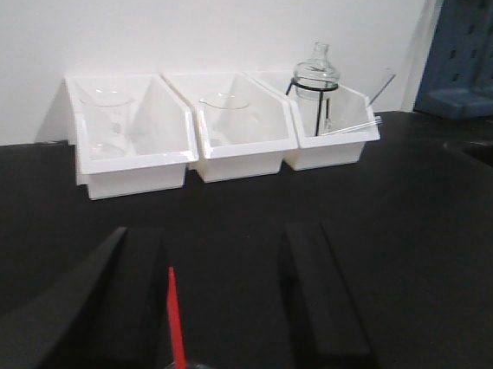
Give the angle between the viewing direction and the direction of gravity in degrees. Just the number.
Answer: 61
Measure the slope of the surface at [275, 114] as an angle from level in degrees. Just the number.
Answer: 71
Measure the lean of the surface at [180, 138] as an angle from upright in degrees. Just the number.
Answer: 17
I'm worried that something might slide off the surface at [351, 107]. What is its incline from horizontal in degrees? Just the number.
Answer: 79
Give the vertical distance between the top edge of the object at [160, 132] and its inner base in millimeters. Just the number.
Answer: 96
